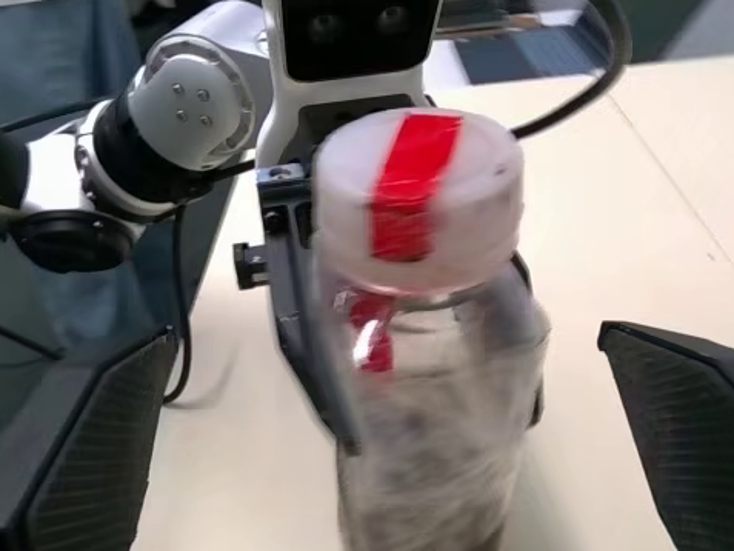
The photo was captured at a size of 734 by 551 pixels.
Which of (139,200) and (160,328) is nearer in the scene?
(160,328)

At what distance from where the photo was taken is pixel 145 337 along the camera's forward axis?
0.088m

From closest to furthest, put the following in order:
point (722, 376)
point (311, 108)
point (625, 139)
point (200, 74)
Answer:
point (722, 376) < point (311, 108) < point (200, 74) < point (625, 139)

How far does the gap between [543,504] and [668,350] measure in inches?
8.89

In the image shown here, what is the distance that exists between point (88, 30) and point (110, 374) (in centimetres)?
95.1

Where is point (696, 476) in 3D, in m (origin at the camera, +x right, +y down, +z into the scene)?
(0.042, 0.026, 0.080)

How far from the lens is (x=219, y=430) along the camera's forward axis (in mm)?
338

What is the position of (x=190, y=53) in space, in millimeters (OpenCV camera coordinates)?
(-73, -92, 247)

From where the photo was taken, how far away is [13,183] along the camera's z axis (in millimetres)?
295

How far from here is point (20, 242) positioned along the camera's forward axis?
12.13 inches

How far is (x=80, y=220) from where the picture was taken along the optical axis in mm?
305

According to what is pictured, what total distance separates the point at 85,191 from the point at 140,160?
4.4 centimetres

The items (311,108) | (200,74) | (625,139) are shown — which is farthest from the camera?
(625,139)

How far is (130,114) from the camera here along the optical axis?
271 millimetres

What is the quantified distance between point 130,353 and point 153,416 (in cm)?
1.4

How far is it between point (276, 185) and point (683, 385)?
11.8 cm

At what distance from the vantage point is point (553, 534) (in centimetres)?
27.8

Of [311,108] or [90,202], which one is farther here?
[90,202]

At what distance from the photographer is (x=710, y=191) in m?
0.480

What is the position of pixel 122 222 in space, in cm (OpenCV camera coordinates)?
(-13.2, -2.8, 31.9)

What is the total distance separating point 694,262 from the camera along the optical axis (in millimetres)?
421

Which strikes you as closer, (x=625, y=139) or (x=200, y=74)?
(x=200, y=74)

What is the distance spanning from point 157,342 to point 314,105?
0.106 m
